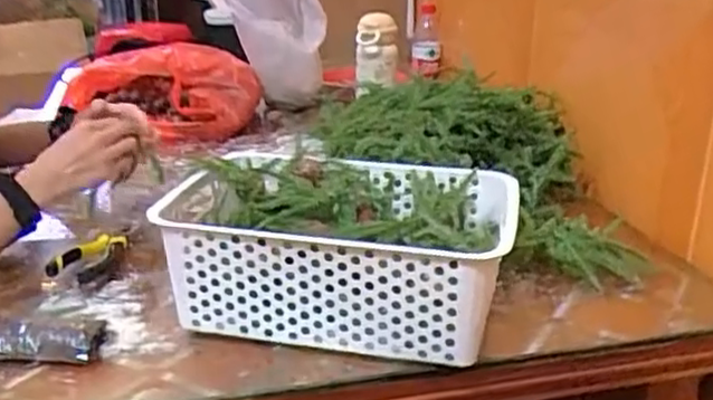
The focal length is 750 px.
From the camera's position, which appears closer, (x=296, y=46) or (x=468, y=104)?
(x=468, y=104)

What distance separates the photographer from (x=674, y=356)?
71.6cm

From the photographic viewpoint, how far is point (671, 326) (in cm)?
71.0

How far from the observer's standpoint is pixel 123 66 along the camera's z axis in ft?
4.636

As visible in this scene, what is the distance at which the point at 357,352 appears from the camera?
2.131 ft

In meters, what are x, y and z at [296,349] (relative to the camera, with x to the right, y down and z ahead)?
(-0.053, 0.133, 0.666)

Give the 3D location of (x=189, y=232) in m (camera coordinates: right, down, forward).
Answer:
(-0.141, 0.028, 0.631)

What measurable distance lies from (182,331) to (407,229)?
0.230m

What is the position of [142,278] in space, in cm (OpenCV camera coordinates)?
(-23.0, 8.5, 80.5)

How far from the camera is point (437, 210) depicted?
0.747 metres

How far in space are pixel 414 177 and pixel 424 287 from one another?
0.204 metres

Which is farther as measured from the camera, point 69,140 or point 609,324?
point 69,140

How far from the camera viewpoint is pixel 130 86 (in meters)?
1.432

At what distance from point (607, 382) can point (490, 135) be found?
421 millimetres

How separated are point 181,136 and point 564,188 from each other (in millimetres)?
672

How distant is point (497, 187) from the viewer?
2.548 ft

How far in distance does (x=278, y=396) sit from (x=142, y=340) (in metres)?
0.149

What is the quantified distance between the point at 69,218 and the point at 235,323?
409mm

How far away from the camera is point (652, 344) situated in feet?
2.299

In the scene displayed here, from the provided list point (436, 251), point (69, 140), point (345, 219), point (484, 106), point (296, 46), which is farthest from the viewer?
point (296, 46)

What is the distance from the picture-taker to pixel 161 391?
0.614 m

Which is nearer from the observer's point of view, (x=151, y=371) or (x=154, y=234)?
(x=151, y=371)

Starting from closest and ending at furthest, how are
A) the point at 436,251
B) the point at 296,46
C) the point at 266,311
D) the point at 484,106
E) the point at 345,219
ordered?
1. the point at 436,251
2. the point at 266,311
3. the point at 345,219
4. the point at 484,106
5. the point at 296,46
